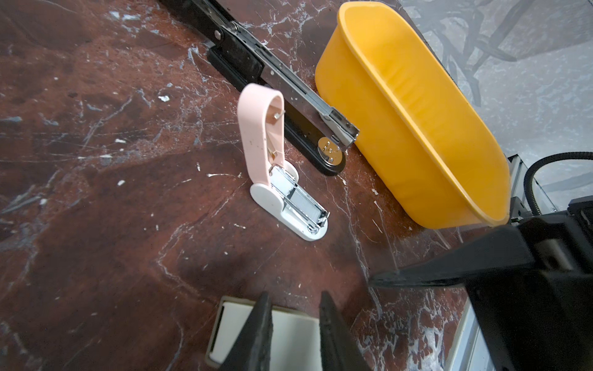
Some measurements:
Tell me: point (292, 183) or point (88, 290), which is nearer the camera?
Answer:
point (88, 290)
Looking at this photo, what's the depth of point (104, 293) in inches? Round it.
Answer:
around 4 inches
distance camera point (133, 114)
Use inches. Round it.
Answer:
around 5 inches
In this picture, how far from the camera is point (403, 299) in inches? Round it.
Answer:
around 7 inches
What is the direct line distance between point (292, 183) and point (104, 293) in inches? Round it.
Answer:
around 5 inches
Who's farther from the camera here, point (361, 20) or point (260, 190)?
Answer:
point (361, 20)
Determine the distance from point (361, 20) to point (133, 114). Use inches. Round it.
Answer:
around 9 inches
